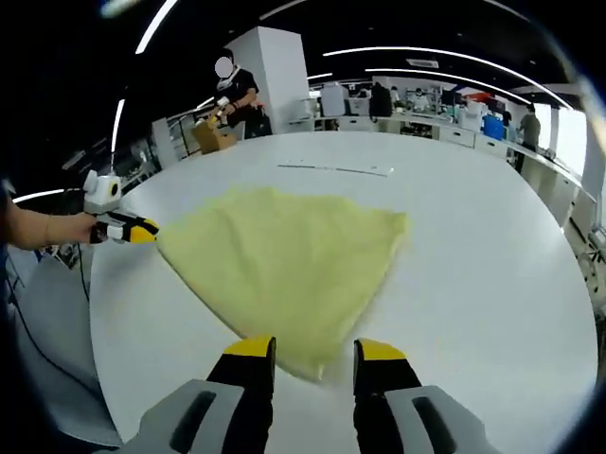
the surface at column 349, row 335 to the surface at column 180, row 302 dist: 17.8 cm
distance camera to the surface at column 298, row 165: 48.9 cm
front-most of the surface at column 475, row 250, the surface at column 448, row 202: the surface at column 475, row 250
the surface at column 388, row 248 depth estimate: 20.1 cm
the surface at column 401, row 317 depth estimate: 14.3 cm
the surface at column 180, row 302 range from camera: 18.1 cm
